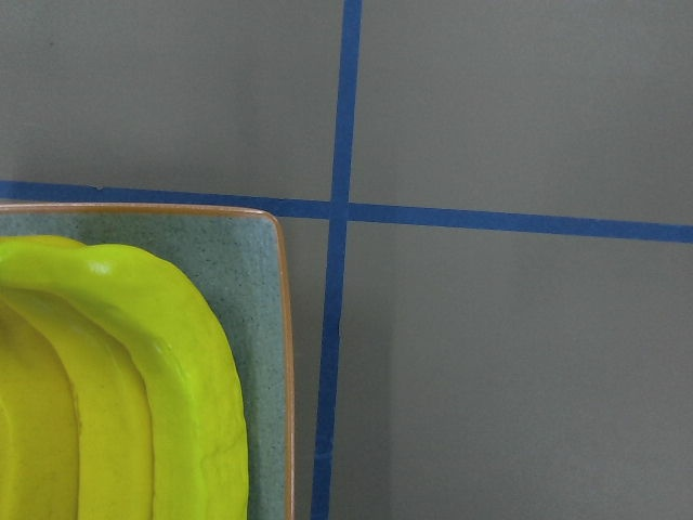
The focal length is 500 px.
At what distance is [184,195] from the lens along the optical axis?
282mm

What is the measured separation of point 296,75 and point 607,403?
0.259 meters

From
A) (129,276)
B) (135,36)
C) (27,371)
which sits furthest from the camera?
(135,36)

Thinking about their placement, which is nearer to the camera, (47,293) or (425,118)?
(47,293)

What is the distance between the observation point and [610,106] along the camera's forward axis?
0.941ft

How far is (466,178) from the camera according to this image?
0.937 ft

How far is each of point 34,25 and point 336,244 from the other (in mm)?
208

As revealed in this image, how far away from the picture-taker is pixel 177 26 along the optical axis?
281mm

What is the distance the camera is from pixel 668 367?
290 millimetres

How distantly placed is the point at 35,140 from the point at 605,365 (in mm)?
348

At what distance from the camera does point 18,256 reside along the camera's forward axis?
0.565 ft

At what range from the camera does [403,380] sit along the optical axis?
28.7 cm

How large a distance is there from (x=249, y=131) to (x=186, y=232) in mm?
83

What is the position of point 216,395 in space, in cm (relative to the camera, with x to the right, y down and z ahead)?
(-5.6, 5.8, 21.7)

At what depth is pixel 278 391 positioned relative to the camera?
228 mm

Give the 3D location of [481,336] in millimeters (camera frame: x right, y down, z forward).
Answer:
(77, 42, 288)

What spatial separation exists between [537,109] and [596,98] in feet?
0.113

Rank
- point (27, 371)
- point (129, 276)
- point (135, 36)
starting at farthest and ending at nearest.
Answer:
point (135, 36) → point (27, 371) → point (129, 276)

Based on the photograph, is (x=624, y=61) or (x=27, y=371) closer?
(x=27, y=371)

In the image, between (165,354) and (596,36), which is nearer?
(165,354)

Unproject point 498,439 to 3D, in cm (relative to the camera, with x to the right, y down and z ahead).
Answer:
(8.7, 10.2, 28.9)

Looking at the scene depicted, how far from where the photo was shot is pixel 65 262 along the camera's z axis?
0.591 feet

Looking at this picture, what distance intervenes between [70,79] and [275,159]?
12.2 centimetres
